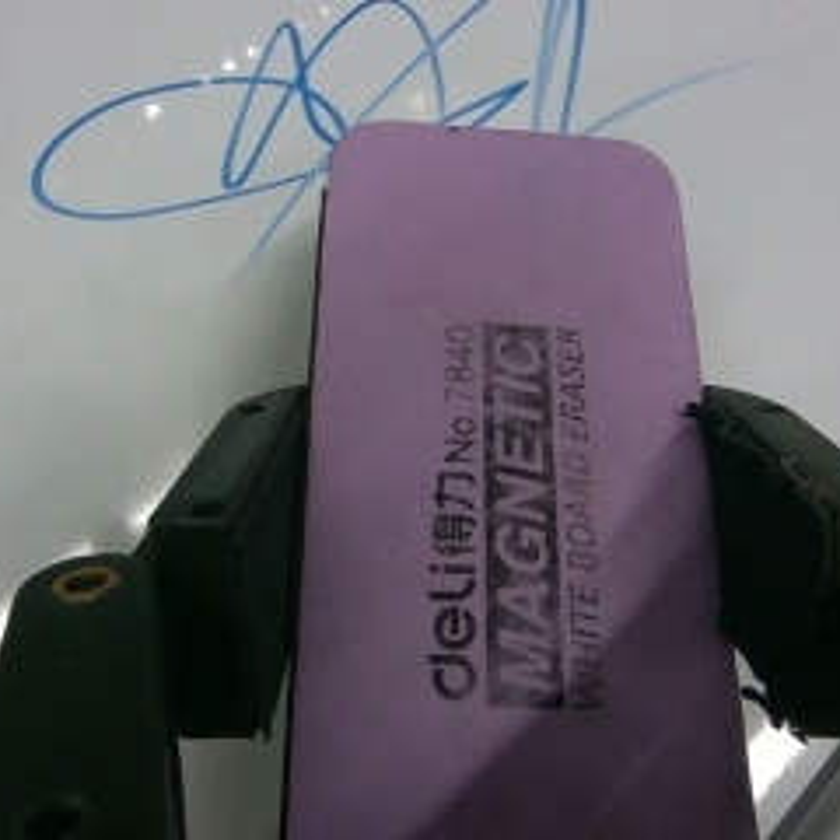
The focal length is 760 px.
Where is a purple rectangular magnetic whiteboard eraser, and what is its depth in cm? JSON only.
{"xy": [516, 698], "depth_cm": 7.5}
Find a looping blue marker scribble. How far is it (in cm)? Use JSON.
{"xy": [278, 96], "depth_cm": 14.7}
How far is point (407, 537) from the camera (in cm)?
7.9
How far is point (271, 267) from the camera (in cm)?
13.4
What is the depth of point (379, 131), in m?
0.097
